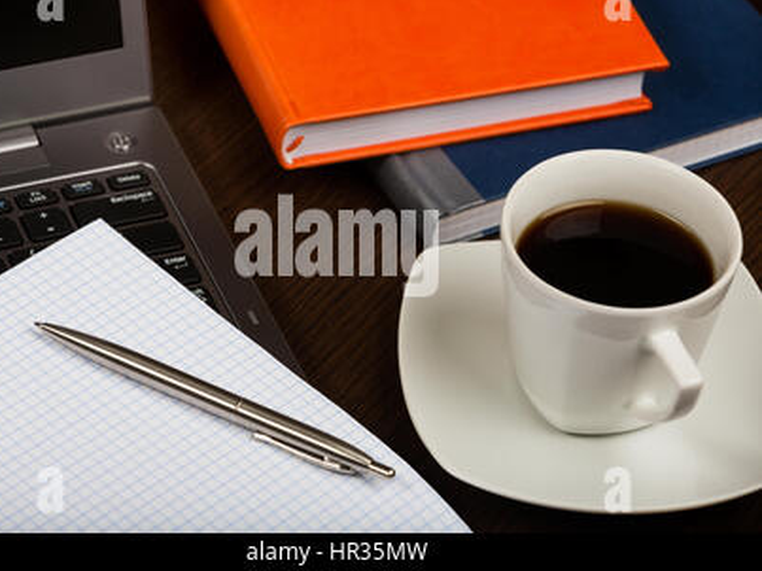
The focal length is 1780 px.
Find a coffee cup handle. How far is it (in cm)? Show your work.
Location: (668, 379)
Endpoints: (662, 420), (674, 329)
Apparent size = √((674 − 662)² + (420 − 329)²) = 92 px
Real size ≈ 2.9 cm
Depth = focal length × real size / apparent size = 1780 × 2.9 / 92 = 56.1 cm
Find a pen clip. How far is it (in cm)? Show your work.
Location: (305, 454)
Endpoints: (252, 435), (356, 473)
Apparent size = √((356 − 252)² + (473 − 435)²) = 111 px
Real size ≈ 3.7 cm
Depth = focal length × real size / apparent size = 1780 × 3.7 / 111 = 59.3 cm
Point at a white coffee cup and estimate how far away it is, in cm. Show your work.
Location: (611, 339)
Endpoints: (600, 433), (630, 154)
Apparent size = √((630 − 600)² + (433 − 154)²) = 281 px
Real size ≈ 9.4 cm
Depth = focal length × real size / apparent size = 1780 × 9.4 / 281 = 59.5 cm
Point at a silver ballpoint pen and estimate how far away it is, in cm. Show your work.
Location: (222, 403)
Endpoints: (36, 324), (392, 475)
Apparent size = √((392 − 36)² + (475 − 324)²) = 387 px
Real size ≈ 12.9 cm
Depth = focal length × real size / apparent size = 1780 × 12.9 / 387 = 59.3 cm
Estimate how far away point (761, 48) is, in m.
0.771
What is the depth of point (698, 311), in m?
0.573
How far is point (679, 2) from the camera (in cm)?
79.7
